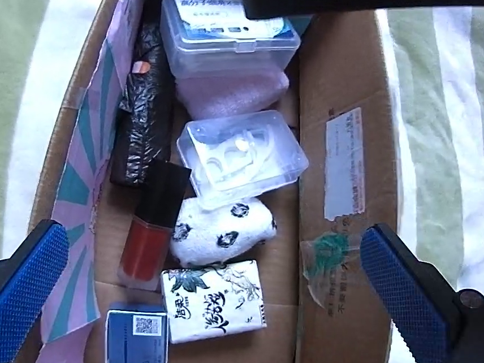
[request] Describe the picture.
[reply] An open cardboard box holds clear plastic cases, a red tube with a black cap, rolled fabric and small packs, with blue gripper fingers at the sides.
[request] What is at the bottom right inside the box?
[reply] A white pack with black writing
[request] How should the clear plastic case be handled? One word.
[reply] Gently
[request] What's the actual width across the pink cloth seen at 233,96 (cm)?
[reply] Roughly 3.0 centimetres
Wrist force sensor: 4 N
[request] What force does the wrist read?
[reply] 4 N
